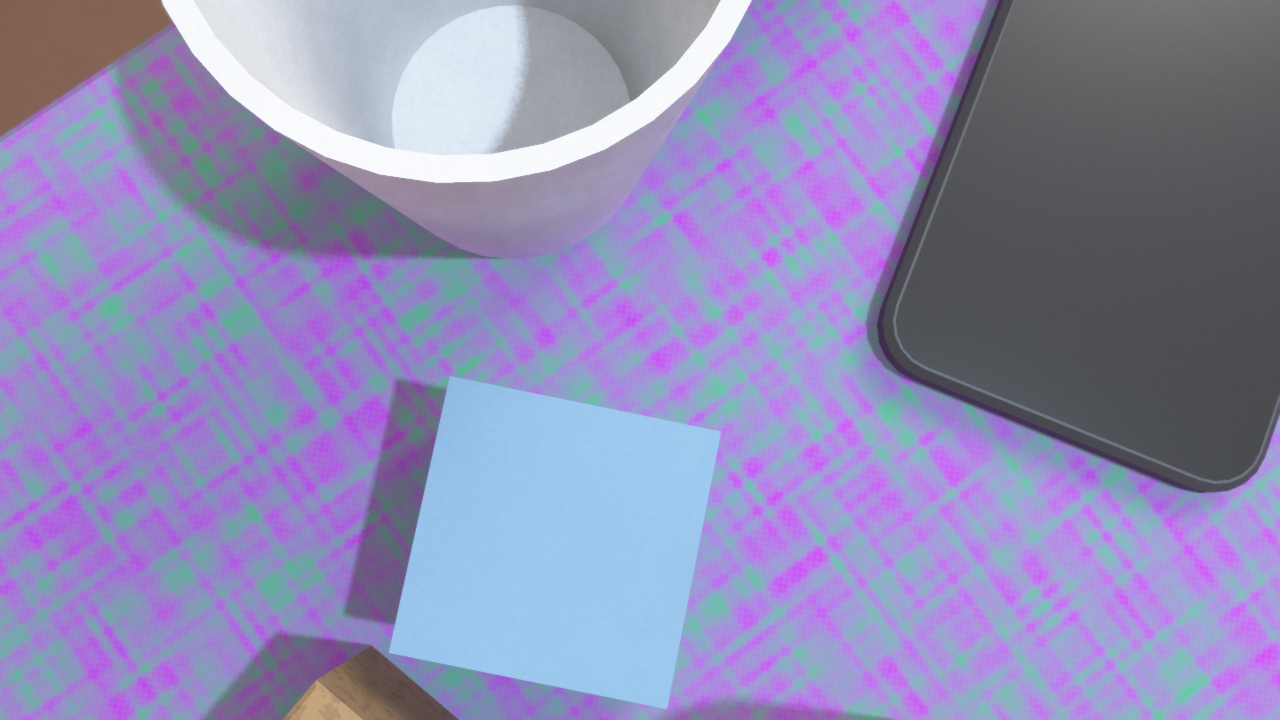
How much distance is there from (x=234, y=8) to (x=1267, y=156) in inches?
7.16

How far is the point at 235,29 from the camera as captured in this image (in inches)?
6.15

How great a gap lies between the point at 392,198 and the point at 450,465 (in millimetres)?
44

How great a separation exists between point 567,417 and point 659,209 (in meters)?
0.06

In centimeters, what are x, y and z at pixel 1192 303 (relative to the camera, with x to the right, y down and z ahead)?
(9.9, -1.0, 23.5)

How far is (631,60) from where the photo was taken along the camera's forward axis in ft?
0.76

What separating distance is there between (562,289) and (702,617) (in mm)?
64

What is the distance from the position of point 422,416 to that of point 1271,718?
0.16m

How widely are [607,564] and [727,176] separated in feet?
0.28

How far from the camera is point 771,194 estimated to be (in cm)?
24.3

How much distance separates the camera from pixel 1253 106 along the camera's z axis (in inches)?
9.45

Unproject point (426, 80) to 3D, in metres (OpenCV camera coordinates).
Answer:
(-0.039, -0.051, 0.239)

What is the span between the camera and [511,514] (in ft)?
0.64

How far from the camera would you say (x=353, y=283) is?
0.783 feet

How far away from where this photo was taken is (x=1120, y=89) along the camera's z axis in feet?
0.79

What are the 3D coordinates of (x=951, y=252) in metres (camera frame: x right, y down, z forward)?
(0.056, -0.019, 0.235)

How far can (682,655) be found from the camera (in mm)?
233

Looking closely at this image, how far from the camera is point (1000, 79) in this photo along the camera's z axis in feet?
0.78
